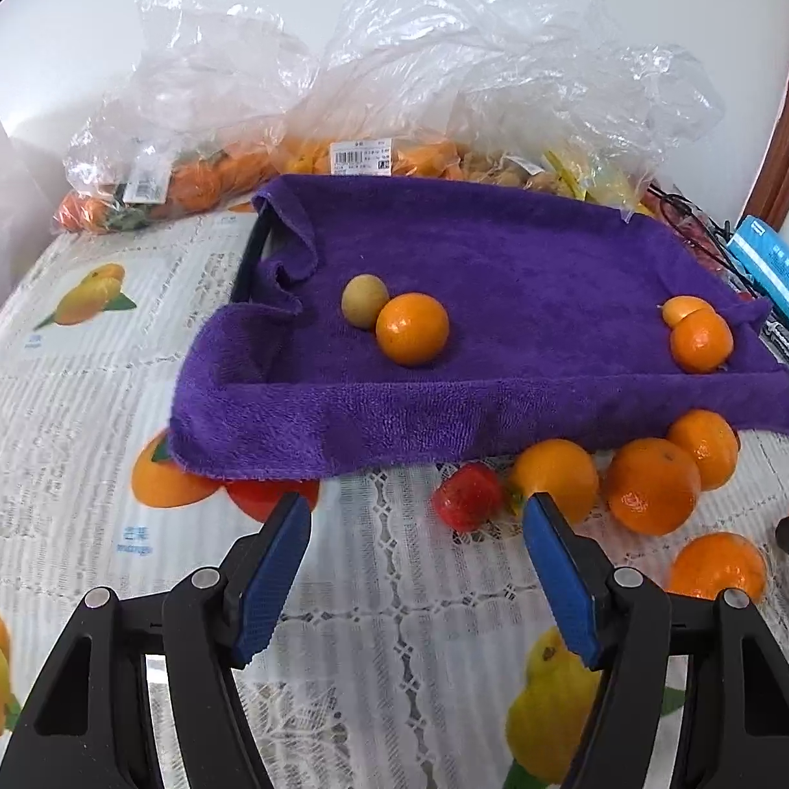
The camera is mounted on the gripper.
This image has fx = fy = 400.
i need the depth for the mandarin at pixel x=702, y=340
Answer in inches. Depth: 7.5 inches.
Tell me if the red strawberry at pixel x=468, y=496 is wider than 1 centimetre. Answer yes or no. Yes.
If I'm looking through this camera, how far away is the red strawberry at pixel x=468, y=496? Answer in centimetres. Depth: 12.9 centimetres.
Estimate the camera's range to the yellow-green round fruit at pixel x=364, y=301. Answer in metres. It's about 0.181 metres away.
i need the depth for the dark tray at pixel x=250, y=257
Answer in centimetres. 18.4 centimetres.
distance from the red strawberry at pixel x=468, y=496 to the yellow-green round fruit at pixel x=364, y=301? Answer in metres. Around 0.102 metres.
